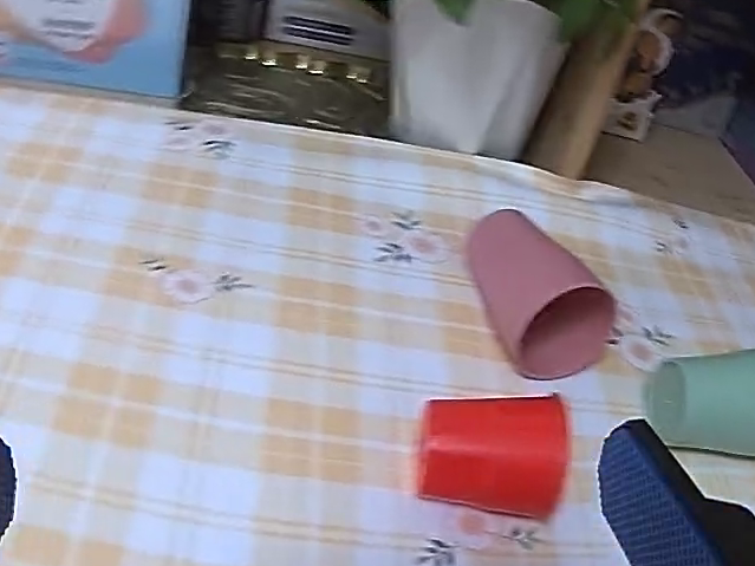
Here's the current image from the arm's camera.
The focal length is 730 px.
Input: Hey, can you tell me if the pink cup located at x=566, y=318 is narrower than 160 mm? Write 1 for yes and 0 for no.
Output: 1
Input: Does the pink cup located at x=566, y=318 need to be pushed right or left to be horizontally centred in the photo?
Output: left
